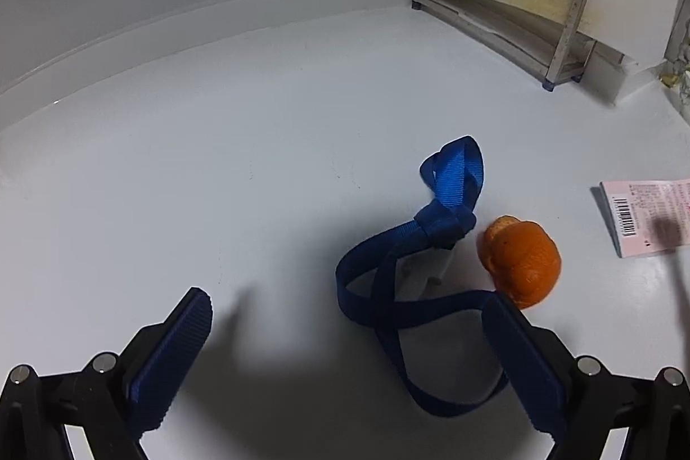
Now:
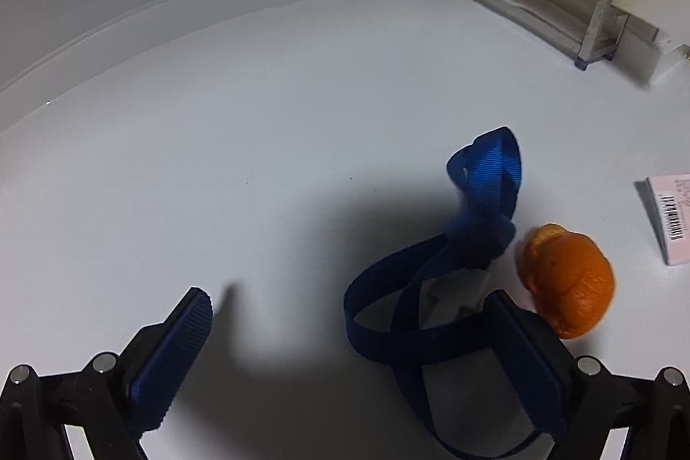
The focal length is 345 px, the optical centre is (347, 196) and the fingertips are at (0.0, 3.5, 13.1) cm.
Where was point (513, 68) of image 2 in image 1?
[484, 88]
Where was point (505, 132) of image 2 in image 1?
[469, 140]
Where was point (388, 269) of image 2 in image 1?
[369, 251]
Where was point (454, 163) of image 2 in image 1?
[426, 168]
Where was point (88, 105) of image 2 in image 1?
[95, 107]
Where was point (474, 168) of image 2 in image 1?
[441, 171]
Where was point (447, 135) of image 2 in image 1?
[422, 144]
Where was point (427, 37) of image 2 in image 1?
[408, 60]
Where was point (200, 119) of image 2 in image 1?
[206, 124]
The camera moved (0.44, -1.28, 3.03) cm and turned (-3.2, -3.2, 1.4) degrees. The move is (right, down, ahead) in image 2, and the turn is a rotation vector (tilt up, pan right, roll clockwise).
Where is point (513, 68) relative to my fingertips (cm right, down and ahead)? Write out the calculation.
In image 1: (484, 88)
Lens distortion: too large to triangulate
Estimated depth ≈ 23.0 cm
Right of the camera ≈ 12.7 cm
Down from the camera ≈ -9.8 cm
From the fingertips = (right, down, depth) - fingertips = (12.7, -9.8, 23.0) - (0.0, 3.5, 13.1) = (12.7, -13.3, 9.9) cm
Would closing now pinch that exact spot? no
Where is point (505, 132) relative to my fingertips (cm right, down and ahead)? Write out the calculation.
In image 1: (469, 140)
Lens distortion: too large to triangulate
Estimated depth ≈ 14.1 cm
Right of the camera ≈ 7.1 cm
Down from the camera ≈ -2.9 cm
From the fingertips = (right, down, depth) - fingertips = (7.1, -2.9, 14.1) - (0.0, 3.5, 13.1) = (7.1, -6.4, 1.0) cm
Would closing now pinch that exact spot? no
